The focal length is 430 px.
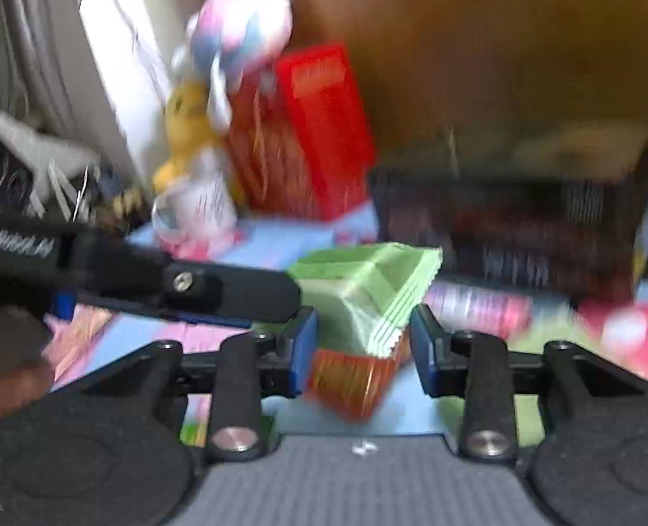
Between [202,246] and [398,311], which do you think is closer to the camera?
[398,311]

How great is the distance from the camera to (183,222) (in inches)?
23.30

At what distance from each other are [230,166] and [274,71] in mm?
220

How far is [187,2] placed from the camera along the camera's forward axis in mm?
670

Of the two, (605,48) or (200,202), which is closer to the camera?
(605,48)

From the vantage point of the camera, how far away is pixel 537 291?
25.3 centimetres

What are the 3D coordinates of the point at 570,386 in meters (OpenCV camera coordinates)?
(0.045, 0.024, 0.069)

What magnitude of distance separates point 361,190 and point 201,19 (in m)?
0.304

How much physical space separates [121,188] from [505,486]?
96.9 centimetres

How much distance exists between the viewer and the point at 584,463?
0.048 meters

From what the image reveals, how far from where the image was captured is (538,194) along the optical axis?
0.726 ft

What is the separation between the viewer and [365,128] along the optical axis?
50.2cm

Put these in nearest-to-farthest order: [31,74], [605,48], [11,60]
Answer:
1. [605,48]
2. [31,74]
3. [11,60]

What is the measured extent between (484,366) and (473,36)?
0.401 meters

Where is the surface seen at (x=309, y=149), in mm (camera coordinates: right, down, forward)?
(-17, -126, 469)

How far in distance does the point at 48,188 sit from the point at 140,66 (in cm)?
33.9

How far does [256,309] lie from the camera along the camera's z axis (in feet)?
0.459

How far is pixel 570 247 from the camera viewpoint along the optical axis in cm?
22.0

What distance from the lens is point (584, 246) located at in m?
0.213

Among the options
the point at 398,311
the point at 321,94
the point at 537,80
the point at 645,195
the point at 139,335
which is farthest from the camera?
the point at 321,94

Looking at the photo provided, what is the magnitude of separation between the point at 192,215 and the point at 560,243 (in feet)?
1.574

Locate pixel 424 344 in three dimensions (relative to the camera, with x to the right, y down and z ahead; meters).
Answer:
(0.026, 0.022, 0.110)

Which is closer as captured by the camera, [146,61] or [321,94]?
[321,94]
